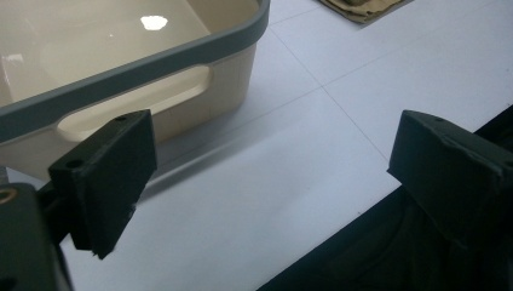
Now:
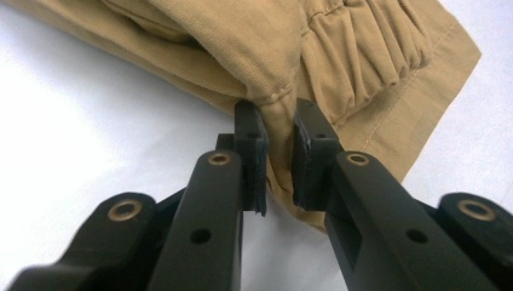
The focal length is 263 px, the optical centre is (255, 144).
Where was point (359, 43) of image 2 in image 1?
out of view
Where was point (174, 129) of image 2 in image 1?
out of view
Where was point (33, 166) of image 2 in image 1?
out of view
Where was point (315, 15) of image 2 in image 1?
out of view
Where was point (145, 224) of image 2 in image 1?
on the gripper
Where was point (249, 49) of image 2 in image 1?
out of view
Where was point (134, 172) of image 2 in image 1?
out of view
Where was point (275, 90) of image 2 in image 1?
out of view
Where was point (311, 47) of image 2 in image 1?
out of view
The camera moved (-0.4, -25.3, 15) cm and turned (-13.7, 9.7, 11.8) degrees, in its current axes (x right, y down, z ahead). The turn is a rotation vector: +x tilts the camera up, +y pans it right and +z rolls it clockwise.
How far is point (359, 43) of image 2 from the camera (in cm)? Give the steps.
Same point in image 1: out of view, so can't triangulate
Depth by eye ≈ 9.1 cm
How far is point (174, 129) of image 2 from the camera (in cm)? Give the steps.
Same point in image 1: out of view, so can't triangulate
Depth by eye ≈ 10.7 cm
